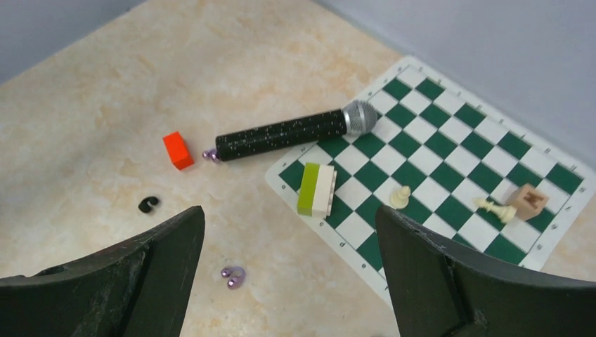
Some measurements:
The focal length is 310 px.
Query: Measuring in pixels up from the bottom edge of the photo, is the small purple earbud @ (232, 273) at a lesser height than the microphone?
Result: yes
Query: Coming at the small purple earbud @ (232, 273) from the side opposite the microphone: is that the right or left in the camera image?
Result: left
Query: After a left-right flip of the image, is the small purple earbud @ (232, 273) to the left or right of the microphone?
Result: right
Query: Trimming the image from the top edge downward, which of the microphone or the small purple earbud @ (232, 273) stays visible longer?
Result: the small purple earbud
